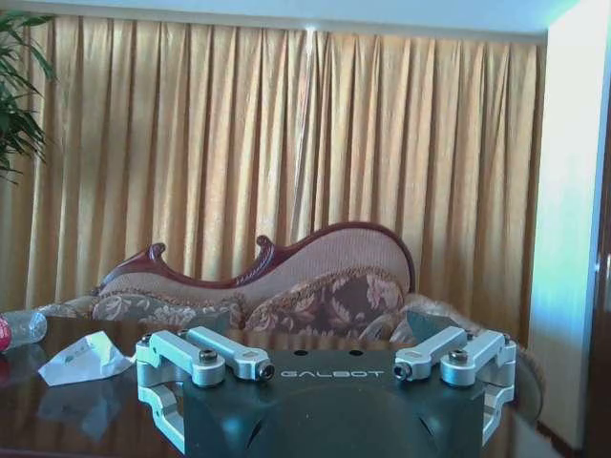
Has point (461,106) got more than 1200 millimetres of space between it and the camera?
Yes.
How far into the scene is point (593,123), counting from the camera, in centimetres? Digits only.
173.4
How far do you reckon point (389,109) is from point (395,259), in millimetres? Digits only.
1165
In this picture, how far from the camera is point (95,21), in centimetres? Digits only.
250.8
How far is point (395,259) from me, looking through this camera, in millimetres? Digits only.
1935
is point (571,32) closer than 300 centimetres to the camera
Yes.
